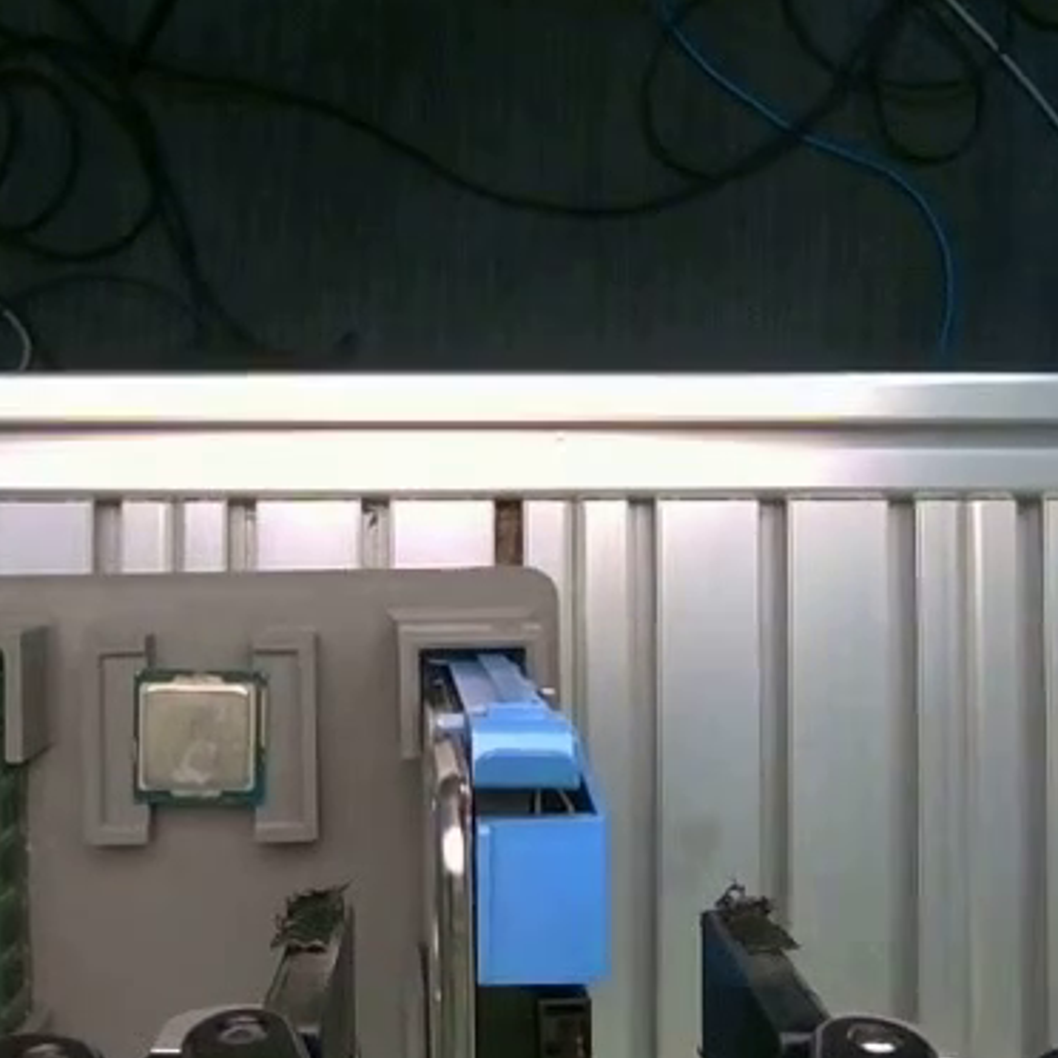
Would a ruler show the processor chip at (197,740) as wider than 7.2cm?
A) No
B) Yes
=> A) No
